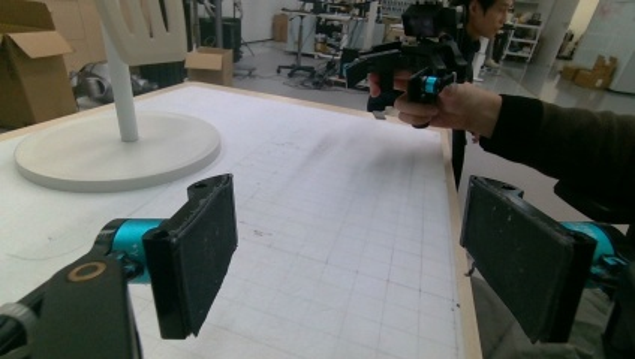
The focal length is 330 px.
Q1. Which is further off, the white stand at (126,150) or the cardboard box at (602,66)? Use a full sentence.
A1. Between the white stand at (126,150) and the cardboard box at (602,66), the object deeper in the scene is the cardboard box.

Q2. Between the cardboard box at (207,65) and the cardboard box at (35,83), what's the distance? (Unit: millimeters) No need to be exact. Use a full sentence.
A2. The actual distance between the cardboard box at (207,65) and the cardboard box at (35,83) is close to 1098 mm.

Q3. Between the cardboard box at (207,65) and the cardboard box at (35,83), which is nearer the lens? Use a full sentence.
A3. Between the cardboard box at (35,83) and the cardboard box at (207,65), the one more in the foreground is the cardboard box at (35,83).

